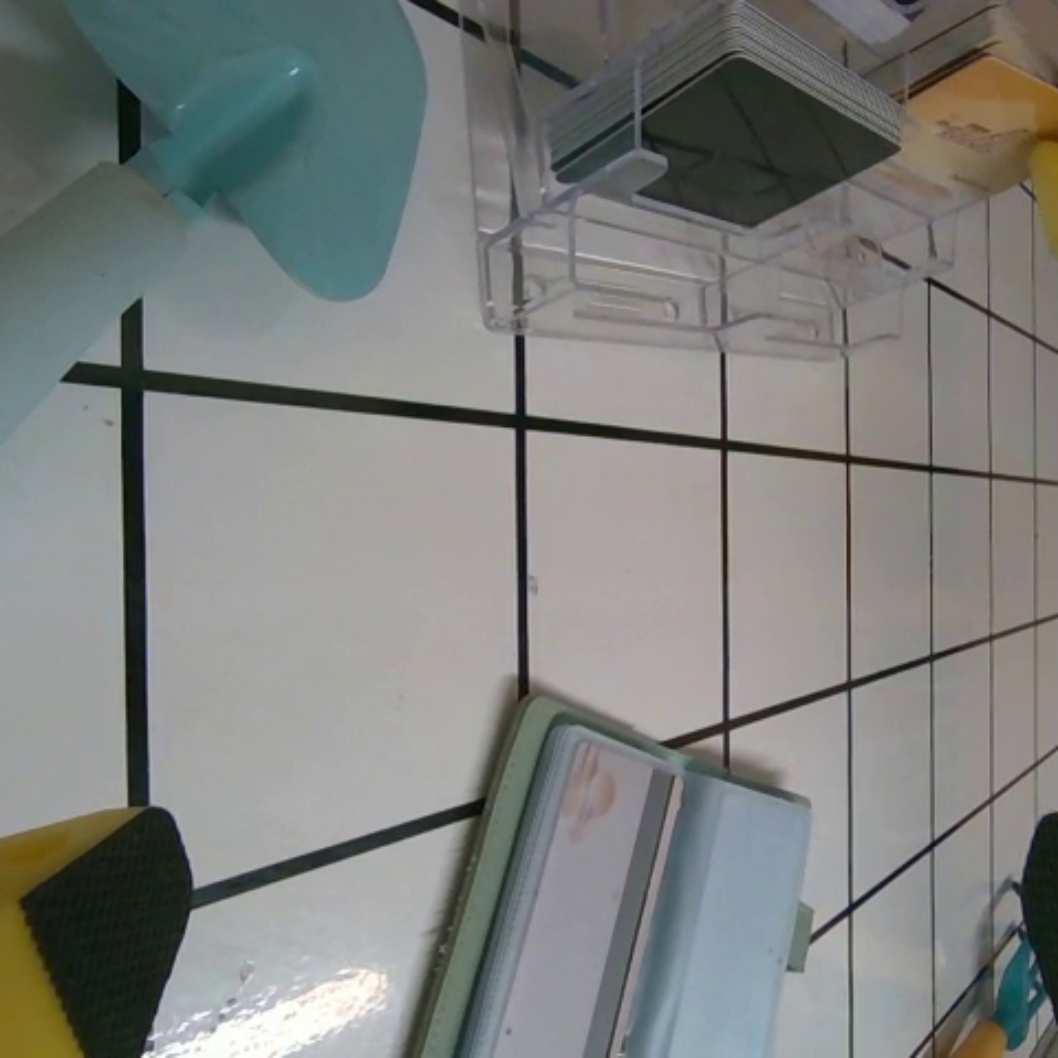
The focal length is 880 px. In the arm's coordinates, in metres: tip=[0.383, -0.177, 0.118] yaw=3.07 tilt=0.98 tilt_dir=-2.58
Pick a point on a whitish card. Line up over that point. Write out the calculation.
Whitish card: pixel (591, 849)
Where the gripper would land: (160, 733)
Gap right in the picture ~ 0.113 m
Gap up in the picture ~ -0.046 m
Picture right, in the arm's axes = (cos(yaw), sin(yaw)) = (cos(3.07), sin(3.07)) = (-0.997, 0.072)
Picture up, in the arm's axes = (-sin(yaw), cos(yaw)) = (-0.072, -0.997)
Move = gap right * picture right + gap up * picture up = 0.113 * (-0.997, 0.072) + (-0.046) * (-0.072, -0.997) = (-0.109, 0.054) m
New position = tip + move = (0.383, -0.177) + (-0.109, 0.054) = (0.274, -0.123) m
Length of the move = sqrt((-0.109)**2 + 0.054**2) = 0.122 m
Lined up already (within 0.02 m)? 0.122 >= 0.02, so no
